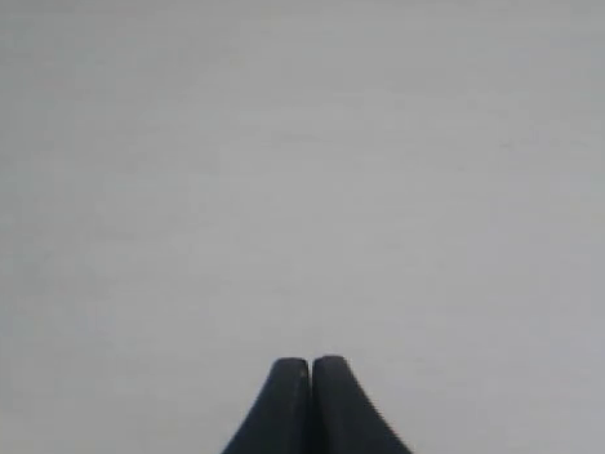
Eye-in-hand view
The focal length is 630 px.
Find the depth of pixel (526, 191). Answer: About 37.4 cm from the camera.
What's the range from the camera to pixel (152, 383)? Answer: About 33.3 cm from the camera.
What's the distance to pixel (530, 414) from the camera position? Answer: Depth: 32.8 cm.
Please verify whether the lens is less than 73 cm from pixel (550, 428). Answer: yes
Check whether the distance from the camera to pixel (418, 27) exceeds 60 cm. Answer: no
